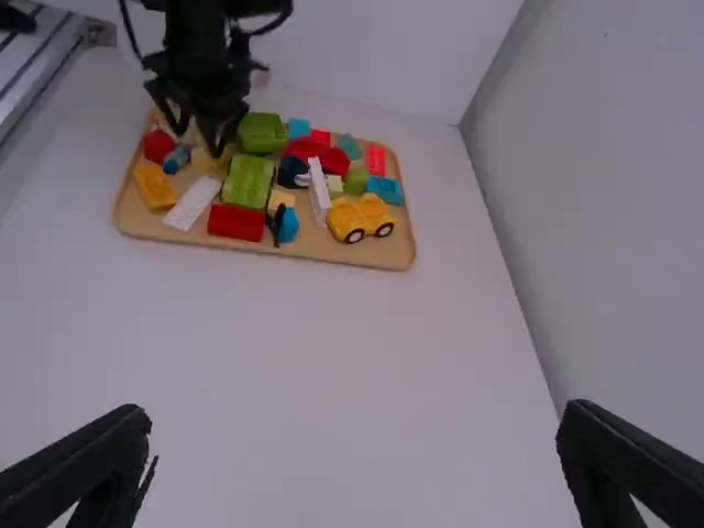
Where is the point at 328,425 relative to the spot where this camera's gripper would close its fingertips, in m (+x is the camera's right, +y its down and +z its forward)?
(-0.025, 0.118, 0.326)

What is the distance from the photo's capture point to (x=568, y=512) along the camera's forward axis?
437 millimetres

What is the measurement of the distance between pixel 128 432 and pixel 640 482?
9.4cm

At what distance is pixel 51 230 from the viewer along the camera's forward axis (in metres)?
0.462

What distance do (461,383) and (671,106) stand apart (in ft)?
1.207

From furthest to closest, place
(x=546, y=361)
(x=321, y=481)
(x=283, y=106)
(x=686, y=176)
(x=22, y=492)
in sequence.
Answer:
(x=283, y=106), (x=546, y=361), (x=686, y=176), (x=321, y=481), (x=22, y=492)

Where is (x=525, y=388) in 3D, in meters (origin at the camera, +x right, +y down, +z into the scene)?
(0.206, 0.144, 0.515)

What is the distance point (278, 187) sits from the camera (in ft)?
1.964

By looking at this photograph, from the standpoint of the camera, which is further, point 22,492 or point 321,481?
point 321,481

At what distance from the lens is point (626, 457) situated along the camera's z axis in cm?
7.3

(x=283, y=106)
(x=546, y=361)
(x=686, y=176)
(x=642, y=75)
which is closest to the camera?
(x=686, y=176)

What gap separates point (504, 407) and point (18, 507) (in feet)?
1.635

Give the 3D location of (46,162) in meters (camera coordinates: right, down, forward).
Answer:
(-0.370, -0.129, 0.515)

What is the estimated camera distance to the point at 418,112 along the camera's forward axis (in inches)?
32.71

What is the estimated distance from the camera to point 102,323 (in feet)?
1.368

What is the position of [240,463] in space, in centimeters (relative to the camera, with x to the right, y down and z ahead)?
(-9.9, 17.1, 37.7)

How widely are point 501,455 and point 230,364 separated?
29.8 cm

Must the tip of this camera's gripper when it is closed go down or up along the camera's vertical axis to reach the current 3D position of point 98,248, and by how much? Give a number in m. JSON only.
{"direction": "up", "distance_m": 0.058}

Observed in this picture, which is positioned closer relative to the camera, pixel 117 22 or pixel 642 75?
pixel 642 75

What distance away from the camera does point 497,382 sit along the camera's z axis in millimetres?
509

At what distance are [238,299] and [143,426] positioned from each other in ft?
1.279

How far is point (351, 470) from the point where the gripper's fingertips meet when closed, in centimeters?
34.2

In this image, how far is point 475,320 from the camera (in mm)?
559

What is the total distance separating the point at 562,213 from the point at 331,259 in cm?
31.6

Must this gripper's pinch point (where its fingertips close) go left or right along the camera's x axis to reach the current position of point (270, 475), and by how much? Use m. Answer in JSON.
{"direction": "left", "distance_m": 0.074}

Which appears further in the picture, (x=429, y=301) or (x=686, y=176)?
(x=429, y=301)

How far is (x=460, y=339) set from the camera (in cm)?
53.2
